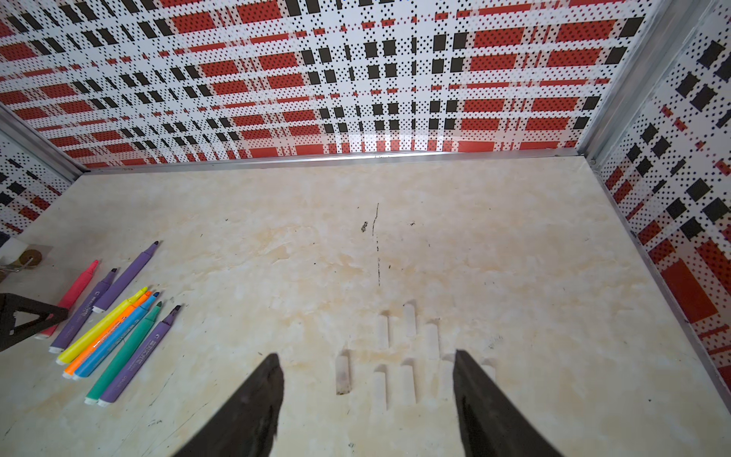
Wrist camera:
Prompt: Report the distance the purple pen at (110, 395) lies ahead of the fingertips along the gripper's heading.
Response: 13.2 centimeters

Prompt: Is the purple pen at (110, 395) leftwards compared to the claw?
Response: yes

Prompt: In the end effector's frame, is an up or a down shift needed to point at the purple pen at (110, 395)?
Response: down

